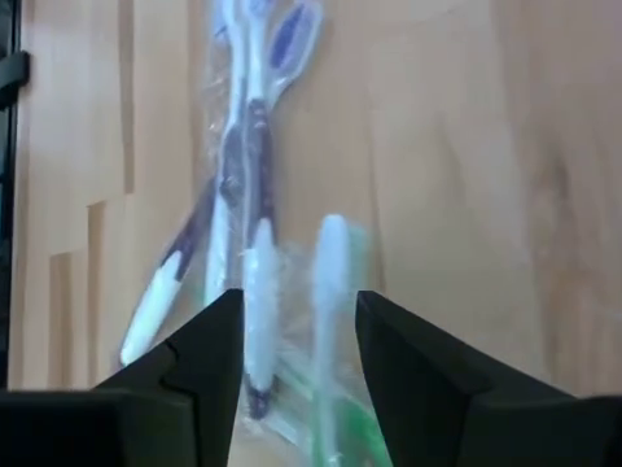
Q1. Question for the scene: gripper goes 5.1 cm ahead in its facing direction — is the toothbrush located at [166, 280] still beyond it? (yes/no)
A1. Yes

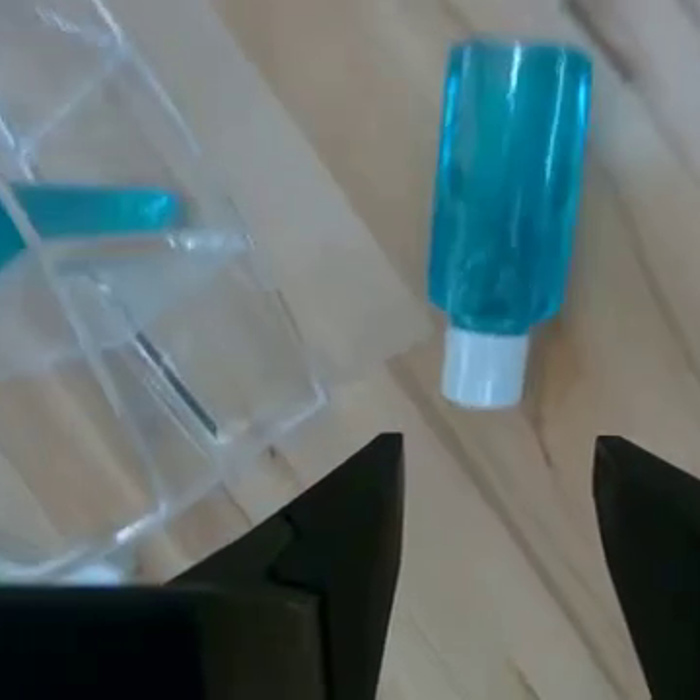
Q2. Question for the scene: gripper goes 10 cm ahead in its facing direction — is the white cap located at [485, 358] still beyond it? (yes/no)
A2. No

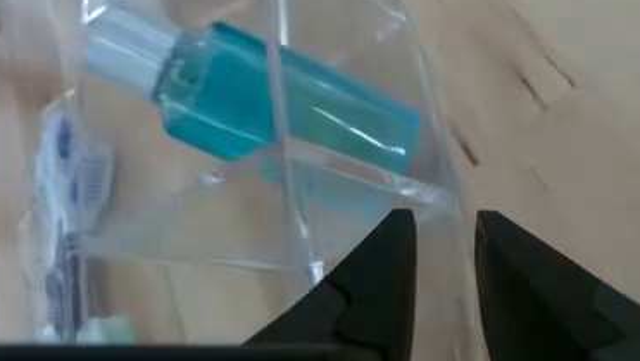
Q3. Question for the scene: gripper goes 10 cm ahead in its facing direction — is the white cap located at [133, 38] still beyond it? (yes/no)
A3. No

